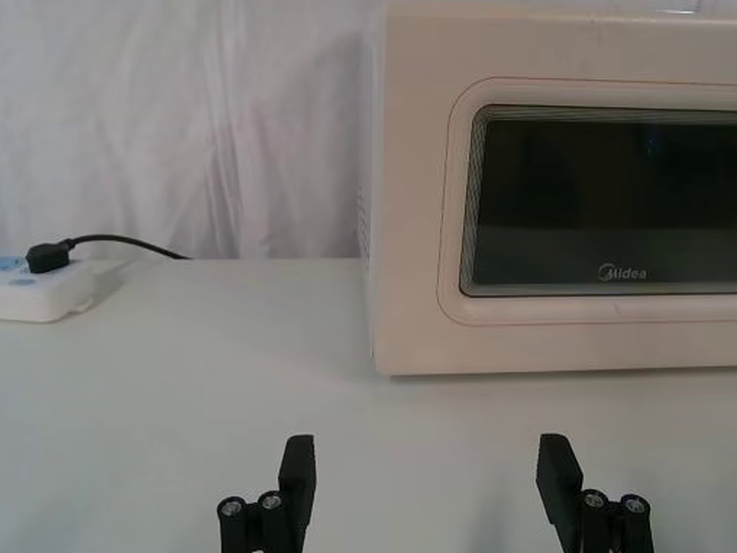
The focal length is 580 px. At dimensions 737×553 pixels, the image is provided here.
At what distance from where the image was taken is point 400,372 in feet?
1.296

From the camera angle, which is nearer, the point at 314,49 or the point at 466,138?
the point at 466,138

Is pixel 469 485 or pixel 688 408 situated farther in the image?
pixel 688 408

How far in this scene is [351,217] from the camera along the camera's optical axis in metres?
0.685

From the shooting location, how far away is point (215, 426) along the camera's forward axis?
1.203ft

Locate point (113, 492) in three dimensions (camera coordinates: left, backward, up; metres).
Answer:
(0.135, -0.314, -0.115)

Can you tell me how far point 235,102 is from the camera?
24.68 inches

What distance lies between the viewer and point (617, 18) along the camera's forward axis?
307mm

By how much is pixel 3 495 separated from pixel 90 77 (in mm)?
451

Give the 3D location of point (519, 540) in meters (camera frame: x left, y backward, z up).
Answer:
(-0.074, -0.282, -0.130)

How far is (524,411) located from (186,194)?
1.511ft

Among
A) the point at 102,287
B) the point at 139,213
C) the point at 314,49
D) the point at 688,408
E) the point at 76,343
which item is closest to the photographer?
the point at 688,408

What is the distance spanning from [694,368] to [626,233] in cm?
13.5

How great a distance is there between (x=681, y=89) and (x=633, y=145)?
0.041 metres

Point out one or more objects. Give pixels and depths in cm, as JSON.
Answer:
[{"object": "power strip", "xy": [6, 285], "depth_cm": 48.5}]

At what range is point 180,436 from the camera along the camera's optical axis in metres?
0.356

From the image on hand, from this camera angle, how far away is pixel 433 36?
0.303 metres

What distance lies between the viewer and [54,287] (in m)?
0.485
